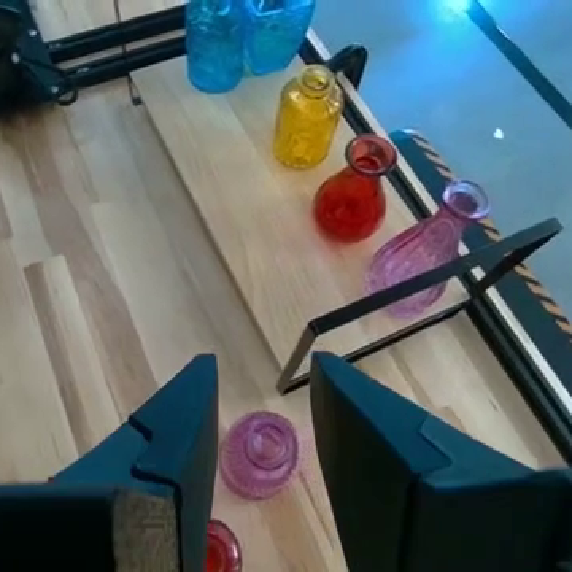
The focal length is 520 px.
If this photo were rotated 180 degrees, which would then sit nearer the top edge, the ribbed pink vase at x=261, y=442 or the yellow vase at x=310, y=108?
the ribbed pink vase
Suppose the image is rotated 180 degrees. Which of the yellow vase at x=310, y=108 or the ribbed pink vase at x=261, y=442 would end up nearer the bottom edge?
the yellow vase
